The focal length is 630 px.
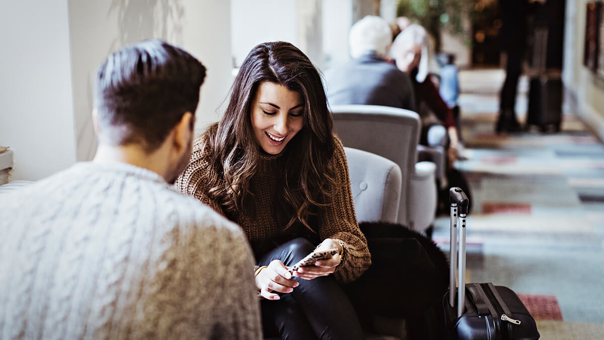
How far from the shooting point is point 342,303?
1710 mm

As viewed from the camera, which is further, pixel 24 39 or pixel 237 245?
pixel 24 39

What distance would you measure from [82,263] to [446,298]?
1.48m

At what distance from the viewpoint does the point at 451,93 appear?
607 centimetres

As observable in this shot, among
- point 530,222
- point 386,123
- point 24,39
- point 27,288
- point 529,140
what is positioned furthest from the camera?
point 529,140

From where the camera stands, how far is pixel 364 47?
3740 millimetres

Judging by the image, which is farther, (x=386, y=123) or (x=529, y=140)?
(x=529, y=140)

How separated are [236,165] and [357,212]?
651 mm

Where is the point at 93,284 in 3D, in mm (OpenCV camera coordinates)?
(-275, 151, 833)

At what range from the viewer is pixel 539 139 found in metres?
7.46

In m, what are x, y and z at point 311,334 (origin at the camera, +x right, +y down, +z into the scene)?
(0.03, 0.44, 1.70)

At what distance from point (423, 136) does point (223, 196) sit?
8.80 ft

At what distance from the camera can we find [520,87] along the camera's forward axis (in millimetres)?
13414

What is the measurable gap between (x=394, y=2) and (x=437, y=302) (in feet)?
26.0

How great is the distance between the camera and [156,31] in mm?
2467

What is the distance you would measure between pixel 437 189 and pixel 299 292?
2.75 m

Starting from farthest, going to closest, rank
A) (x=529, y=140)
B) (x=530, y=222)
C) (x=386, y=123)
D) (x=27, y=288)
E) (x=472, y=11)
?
(x=472, y=11) → (x=529, y=140) → (x=530, y=222) → (x=386, y=123) → (x=27, y=288)

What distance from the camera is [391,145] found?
2930 mm

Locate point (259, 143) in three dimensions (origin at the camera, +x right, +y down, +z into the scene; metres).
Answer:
(-0.13, -0.08, 1.90)

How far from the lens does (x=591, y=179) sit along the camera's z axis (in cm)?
555

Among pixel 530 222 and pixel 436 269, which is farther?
pixel 530 222

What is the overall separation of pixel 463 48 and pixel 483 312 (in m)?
18.2

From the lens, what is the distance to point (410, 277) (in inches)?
73.1
